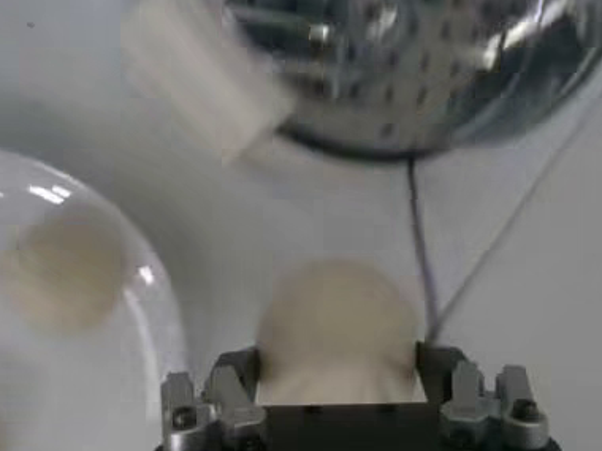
**What distance is pixel (297, 95) from the camera at, in mm? A rough figure will do. Number only.**
323

**What distance is pixel (487, 22) from the camera at, in mm? A rough figure will do. Number only.**
333

**What distance is pixel (137, 326) from the camera at, in mm? A rough figure will do. Number only.**
425

**What distance is pixel (439, 185) from the camera at, in mm? A rough figure will do. Number only.**
531

**What distance is pixel (206, 200) from the camera at, in mm? A rough figure will do. Number only.**
455

**What distance is pixel (312, 179) from the camera at, in mm? A rough figure will do. Number only.**
486

**What's the straight distance from pixel (487, 22) over to pixel (312, 179), in mm? A rough figure will do. Number only.**
207

**How much distance separates the camera from pixel (86, 197), in mm? A rough figure will do. Number only.**
401

